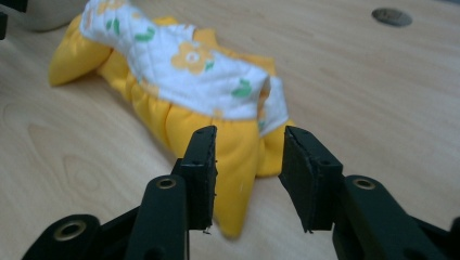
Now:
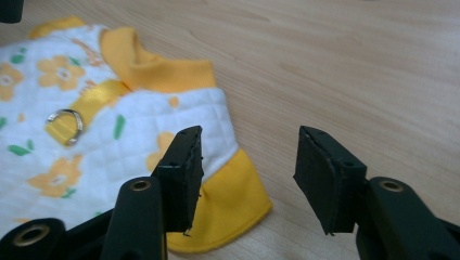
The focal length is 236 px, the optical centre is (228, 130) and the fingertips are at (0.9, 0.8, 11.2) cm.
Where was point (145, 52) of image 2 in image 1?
[224, 48]
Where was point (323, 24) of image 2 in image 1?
[356, 42]
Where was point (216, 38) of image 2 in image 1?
[272, 45]
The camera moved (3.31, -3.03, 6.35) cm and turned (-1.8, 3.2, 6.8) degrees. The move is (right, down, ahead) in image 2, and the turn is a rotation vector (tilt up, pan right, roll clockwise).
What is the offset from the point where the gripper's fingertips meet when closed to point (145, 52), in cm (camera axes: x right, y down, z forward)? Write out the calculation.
In image 1: (224, 48)
Lens distortion: small
With the camera's turn undone = (224, 48) rotated by (1.8, -3.2, -6.8) degrees = (200, 41)
Disparity in x = 200 - 145 = 55 px
Pixels from centre = 200 - 228 = -28 px
Depth = (focal length * move right - pixels from centre * move ahead) / disparity = (236 * 3.31 - (-28) * 6.35) / 55 = (781.16 - (-177.8)) / 55 = 958.96 / 55 = 17.4 cm
Right of the camera = (x - centre x) * depth / focal length = (145 - 228) * 17.4 / 236 = -6.1 cm
Down from the camera = (y - centre y) * depth / focal length = (52 - 130) * 17.4 / 236 = -5.8 cm
From the fingertips = (right, down, depth) - fingertips = (-6.1, -5.8, 17.4) - (0.9, 0.8, 11.2) = (-7.0, -6.6, 6.2) cm
If I closed now, would that point be between the fingertips? no
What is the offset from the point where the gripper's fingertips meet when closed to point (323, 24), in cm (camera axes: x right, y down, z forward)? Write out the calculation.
In image 1: (356, 42)
Lens distortion: small
With the camera's turn undone = (356, 42) rotated by (1.8, -3.2, -6.8) degrees = (330, 22)
Disparity in x = 330 - 323 = 7 px, too small to triangulate
Depth ≈ 21.1 cm
Right of the camera = (x - centre x) * depth / focal length = (323 - 228) * 21.1 / 236 = 8.5 cm
Down from the camera = (y - centre y) * depth / focal length = (24 - 130) * 21.1 / 236 = -9.5 cm
From the fingertips = (right, down, depth) - fingertips = (8.5, -9.5, 21.1) - (0.9, 0.8, 11.2) = (7.6, -10.3, 9.9) cm
If I closed now, would that point be between the fingertips? no
